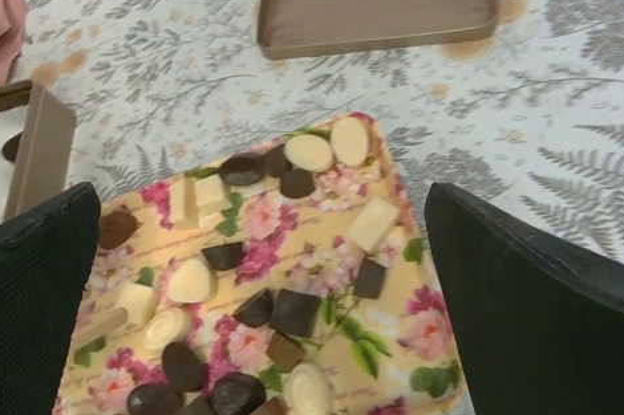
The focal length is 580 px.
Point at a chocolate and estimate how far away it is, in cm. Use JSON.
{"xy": [154, 402], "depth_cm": 37.1}
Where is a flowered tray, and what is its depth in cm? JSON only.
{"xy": [380, 345], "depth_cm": 35.9}
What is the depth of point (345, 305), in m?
0.377
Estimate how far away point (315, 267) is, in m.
0.397
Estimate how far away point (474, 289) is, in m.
0.117
